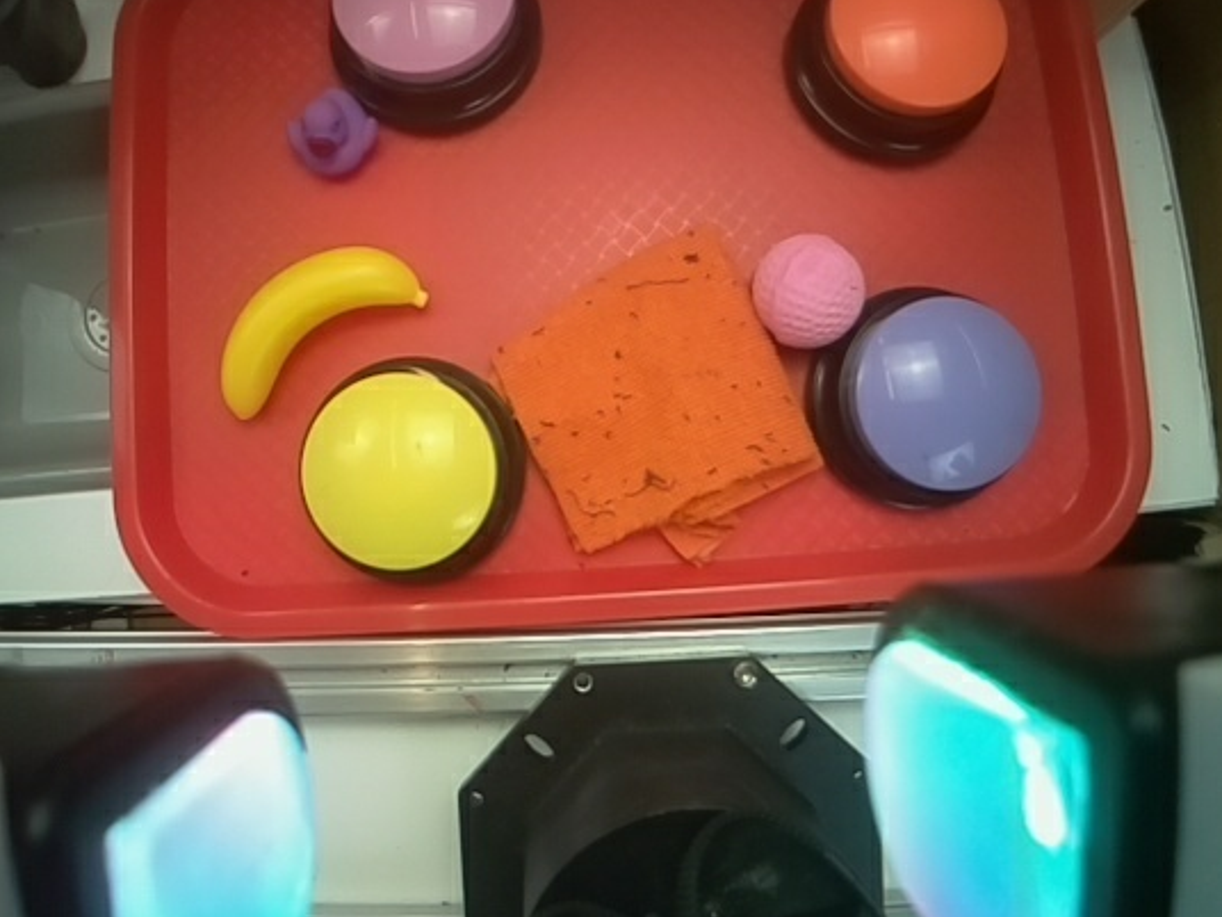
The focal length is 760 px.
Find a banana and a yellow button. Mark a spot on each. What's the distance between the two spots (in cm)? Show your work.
Banana: at (302, 313), depth ≈ 28.1 cm
Yellow button: at (402, 468), depth ≈ 26.3 cm
Gap across the image ≈ 7.2 cm
Depth gap = 28.1 − 26.3 = 1.8 cm
Total distance = √(gap across the image² + depth gap²) = √(7.2² + 1.8²) = 7.4 cm
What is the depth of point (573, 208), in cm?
30.3
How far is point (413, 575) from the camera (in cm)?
27.3
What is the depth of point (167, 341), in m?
0.296
